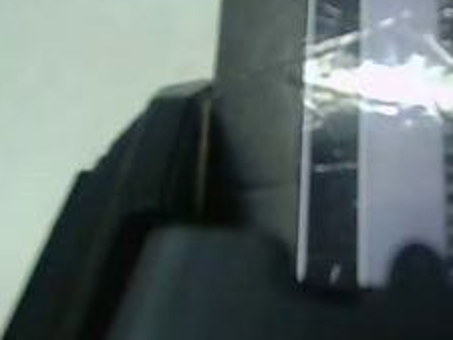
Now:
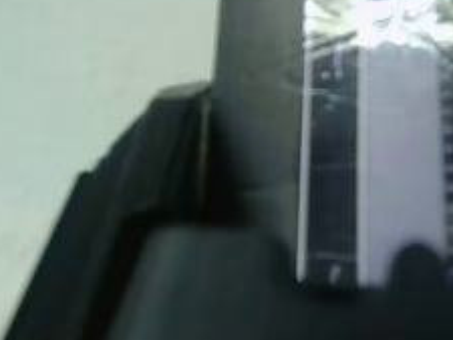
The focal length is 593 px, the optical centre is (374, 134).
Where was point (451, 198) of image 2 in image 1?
moved
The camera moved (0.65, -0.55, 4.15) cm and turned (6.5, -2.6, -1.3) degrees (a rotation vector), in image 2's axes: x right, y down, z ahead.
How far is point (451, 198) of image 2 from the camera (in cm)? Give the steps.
Match in image 1: it moved, so can't triangulate
Depth by eye ≈ 8.6 cm
